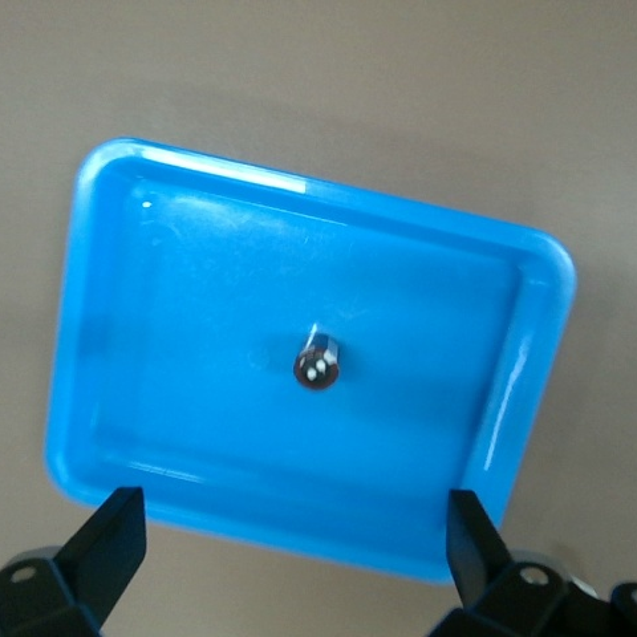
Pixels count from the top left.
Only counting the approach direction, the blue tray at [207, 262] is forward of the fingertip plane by 21 cm.
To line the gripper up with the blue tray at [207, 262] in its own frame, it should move 8 cm left and 9 cm up.
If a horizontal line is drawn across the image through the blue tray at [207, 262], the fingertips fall below it.
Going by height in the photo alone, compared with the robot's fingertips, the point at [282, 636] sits lower.
